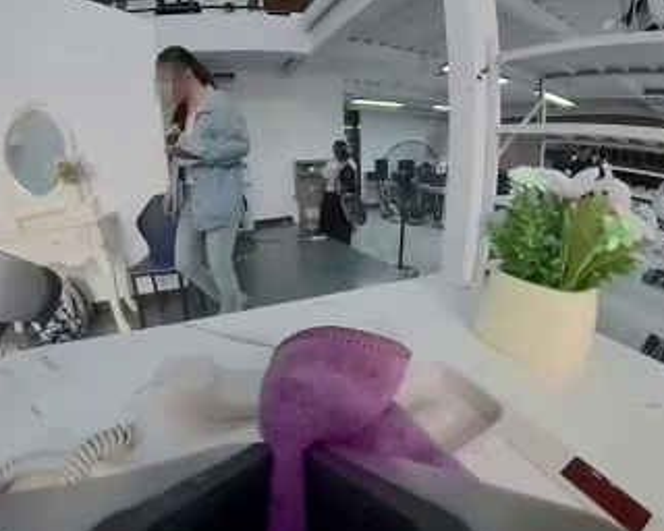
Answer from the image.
The camera depth at the purple cloth at column 328, row 376 is 0.11 meters.
A straight line from the spot at column 478, row 212 to the purple cloth at column 328, row 376 would be 2.11 meters long.
Measured from the camera, the spot at column 530, row 61 is 1.54 meters away.
Measured from the camera, the spot at column 478, row 212 is 1.96 meters away.
The spot at column 368, row 3 is at a depth of 2.39 meters.
